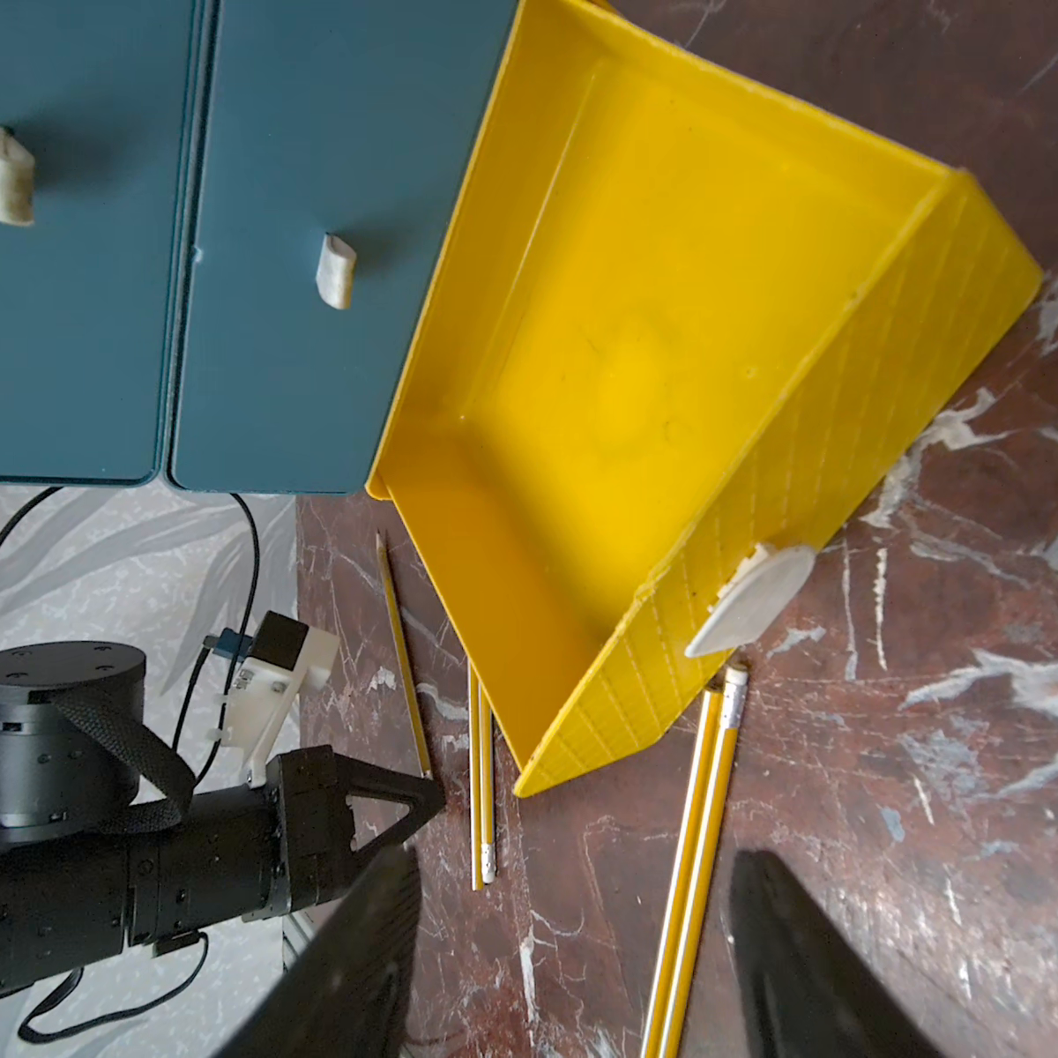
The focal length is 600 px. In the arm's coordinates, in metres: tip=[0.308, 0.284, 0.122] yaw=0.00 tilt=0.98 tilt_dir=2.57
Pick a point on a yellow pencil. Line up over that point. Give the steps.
Yellow pencil: pixel (712, 699)
Spot straight below the gripper: (897, 729)
Error right in the picture ≈ -0.059 m
Error up in the picture ≈ -0.003 m
Picture right, in the arm's axes = (cos(yaw), sin(yaw)) = (cos(0.00), sin(0.00)) = (1.000, 0.000)
Picture up, in the arm's axes = (-sin(yaw), cos(yaw)) = (0.000, 1.000)
Move = error right * picture right + error up * picture up = -0.059 * (1.000, 0.000) + (-0.003) * (0.000, 1.000) = (-0.059, -0.003) m
New position = tip + move = (0.308, 0.284) + (-0.059, -0.003) = (0.249, 0.281) m
Distance to move = sqrt((-0.059)^2 + (-0.003)^2) = 0.059 m
Lined up to begin with (within 0.02 m)? 0.059 >= 0.02, so no
